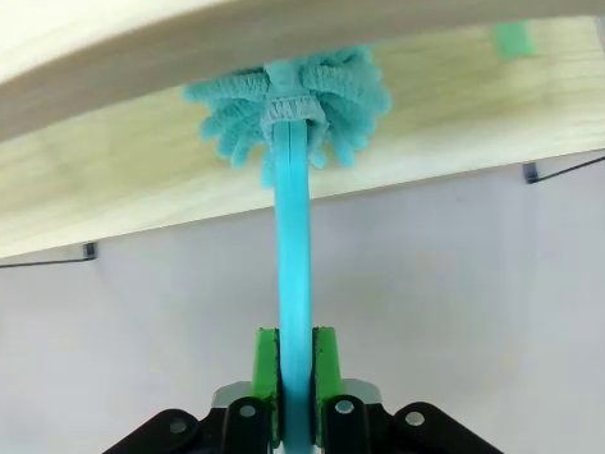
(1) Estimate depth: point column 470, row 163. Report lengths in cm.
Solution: approx. 20.1 centimeters
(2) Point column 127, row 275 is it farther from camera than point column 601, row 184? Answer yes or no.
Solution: yes
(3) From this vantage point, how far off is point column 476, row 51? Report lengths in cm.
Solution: approx. 20.1 centimeters
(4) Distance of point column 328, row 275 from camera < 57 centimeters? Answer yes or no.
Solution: yes
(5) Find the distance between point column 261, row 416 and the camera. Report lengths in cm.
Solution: approx. 10.1 centimeters
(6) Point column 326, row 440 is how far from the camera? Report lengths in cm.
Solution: approx. 9.3 centimeters
